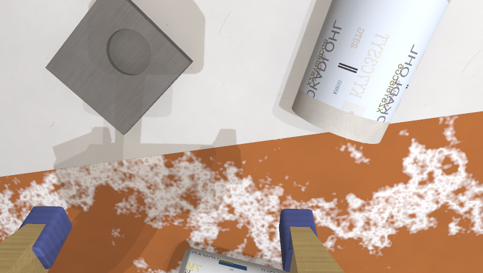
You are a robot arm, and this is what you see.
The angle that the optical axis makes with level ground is 70°.
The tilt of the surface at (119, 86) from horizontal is 0°.
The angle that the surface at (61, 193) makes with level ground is 0°.
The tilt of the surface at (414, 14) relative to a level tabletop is 9°.
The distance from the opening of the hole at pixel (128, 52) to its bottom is 0.2 inches.
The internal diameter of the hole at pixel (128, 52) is 1.3 inches.
